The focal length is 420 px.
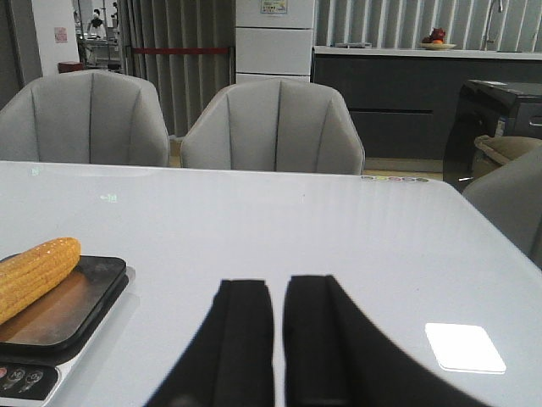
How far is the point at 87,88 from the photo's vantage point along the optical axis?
116.3 cm

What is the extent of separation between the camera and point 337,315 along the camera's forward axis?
3.75 inches

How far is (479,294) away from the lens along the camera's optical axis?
0.488 m

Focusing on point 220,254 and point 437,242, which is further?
point 437,242

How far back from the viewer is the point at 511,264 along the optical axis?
1.822ft

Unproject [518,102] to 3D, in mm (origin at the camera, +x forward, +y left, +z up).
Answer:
(1555, -925, 338)

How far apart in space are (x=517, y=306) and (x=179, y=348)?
0.370 meters

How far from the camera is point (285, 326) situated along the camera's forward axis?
0.312ft

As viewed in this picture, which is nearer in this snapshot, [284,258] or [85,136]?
[284,258]

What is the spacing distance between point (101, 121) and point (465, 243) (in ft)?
3.179

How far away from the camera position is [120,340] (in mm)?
393

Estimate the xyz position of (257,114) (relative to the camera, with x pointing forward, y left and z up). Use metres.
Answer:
(1.143, 0.029, 0.218)

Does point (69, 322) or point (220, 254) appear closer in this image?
point (69, 322)

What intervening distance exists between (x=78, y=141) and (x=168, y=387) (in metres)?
1.221

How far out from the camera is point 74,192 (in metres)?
0.746

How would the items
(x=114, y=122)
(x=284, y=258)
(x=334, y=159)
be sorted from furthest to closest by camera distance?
1. (x=114, y=122)
2. (x=334, y=159)
3. (x=284, y=258)

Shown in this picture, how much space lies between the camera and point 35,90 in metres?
1.123

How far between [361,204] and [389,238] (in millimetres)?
128

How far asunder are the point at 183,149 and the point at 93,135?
0.293m

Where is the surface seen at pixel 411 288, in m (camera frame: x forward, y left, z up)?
(0.495, -0.168, -0.112)

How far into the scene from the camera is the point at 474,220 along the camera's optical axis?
68.6 centimetres

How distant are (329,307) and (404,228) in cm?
58.2

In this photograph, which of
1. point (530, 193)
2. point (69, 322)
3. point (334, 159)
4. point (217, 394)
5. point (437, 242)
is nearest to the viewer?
point (217, 394)
